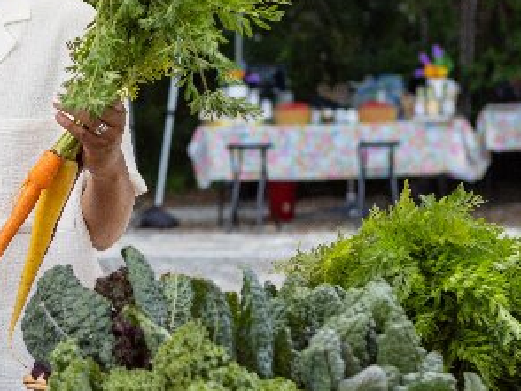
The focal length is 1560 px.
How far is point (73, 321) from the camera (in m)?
2.047
